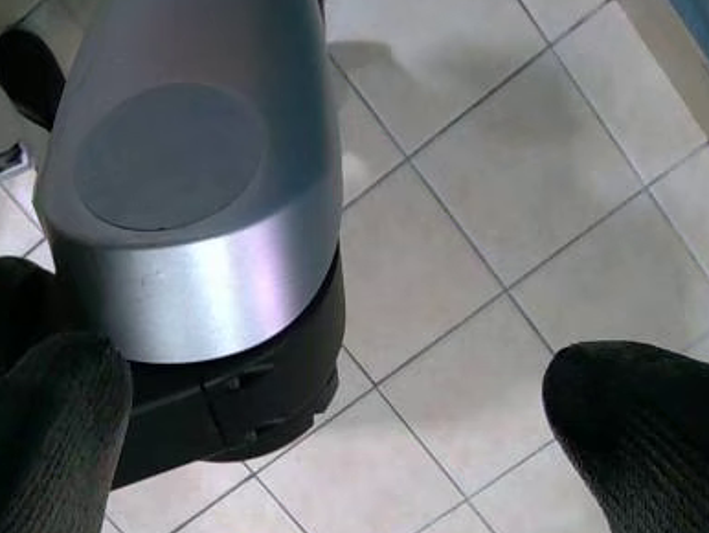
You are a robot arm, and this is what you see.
Question: How far off is the spot at pixel (652, 256) from the spot at pixel (285, 344)?
[a] 68.0 centimeters [b] 39.7 centimeters
Answer: a

Question: How much distance separates the camera from the spot at pixel (601, 407)?
[a] 15.7 centimeters [b] 26.9 centimeters [c] 46.3 centimeters [d] 9.1 centimeters
Answer: d

Question: Does the spot at pixel (285, 344) appear closer to the camera than the spot at pixel (83, 453) in this picture?
[a] No [b] Yes
Answer: a

Question: Camera distance of the spot at pixel (665, 401)?
[a] 13.0 centimeters [b] 7.9 centimeters
Answer: b

Question: What's farther from the viewpoint: the spot at pixel (10, 506) or the spot at pixel (460, 76)?
[a] the spot at pixel (460, 76) [b] the spot at pixel (10, 506)
Answer: a

Question: The spot at pixel (652, 256) is how far from the camera?
[a] 122.3 centimeters [b] 77.8 centimeters [c] 49.5 centimeters
Answer: b

Question: How much distance lies between the spot at pixel (601, 407) and the spot at pixel (10, 506), point to point?
[a] 70.6 centimeters [b] 14.6 centimeters [c] 32.1 centimeters [d] 6.7 centimeters
Answer: d

